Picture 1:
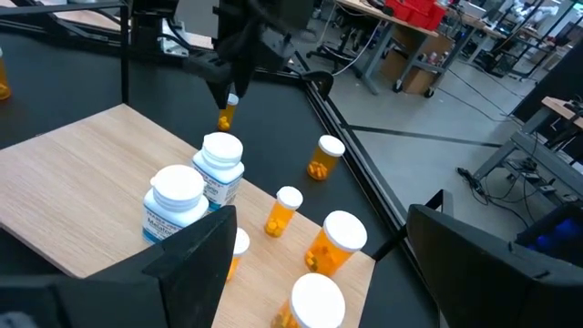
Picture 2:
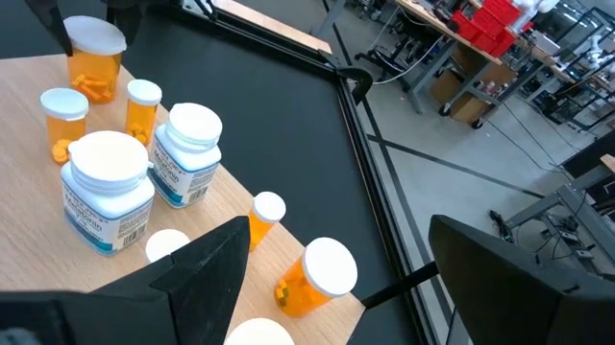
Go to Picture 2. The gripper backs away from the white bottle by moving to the right.
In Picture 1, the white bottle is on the left.
